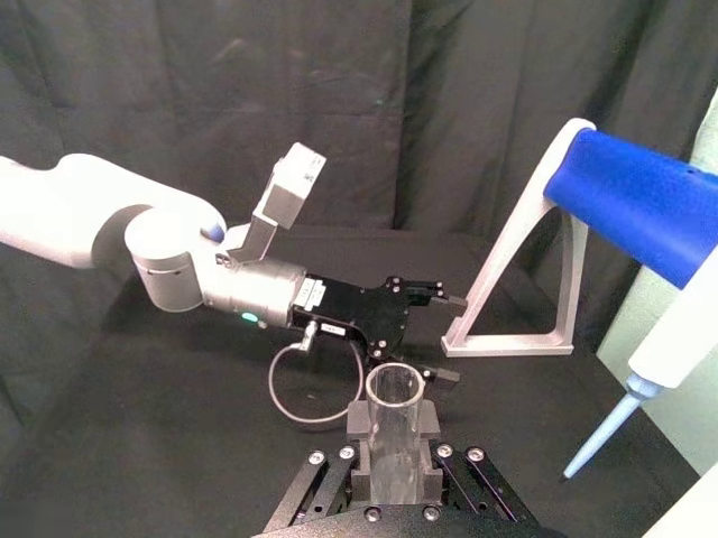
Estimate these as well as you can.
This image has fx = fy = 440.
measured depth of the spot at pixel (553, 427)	45.3 cm
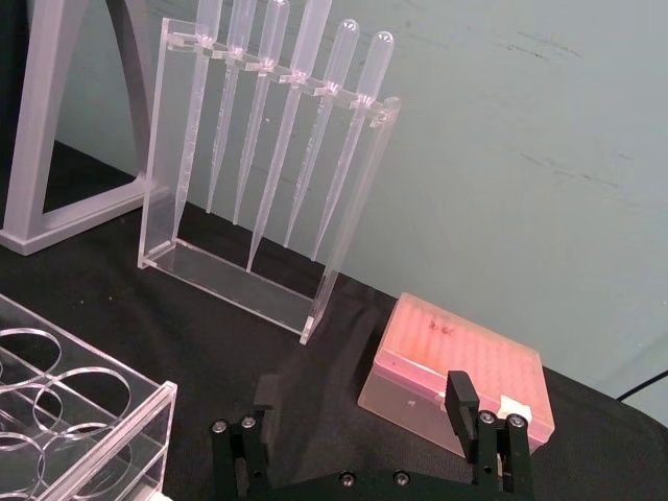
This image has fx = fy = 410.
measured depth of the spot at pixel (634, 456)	31.4 cm
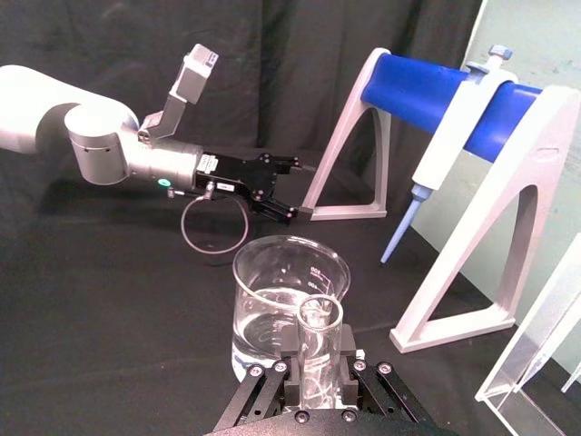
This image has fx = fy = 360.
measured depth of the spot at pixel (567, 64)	66.2 cm
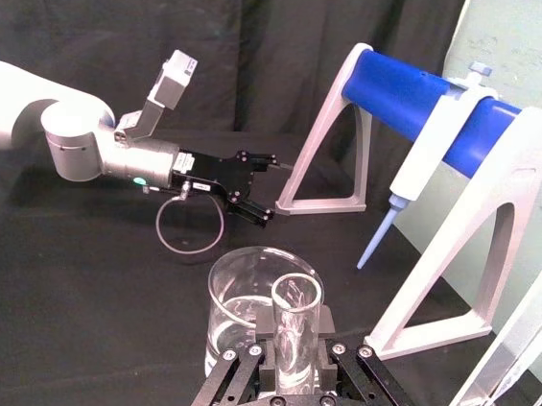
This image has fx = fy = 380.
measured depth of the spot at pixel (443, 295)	53.2 cm
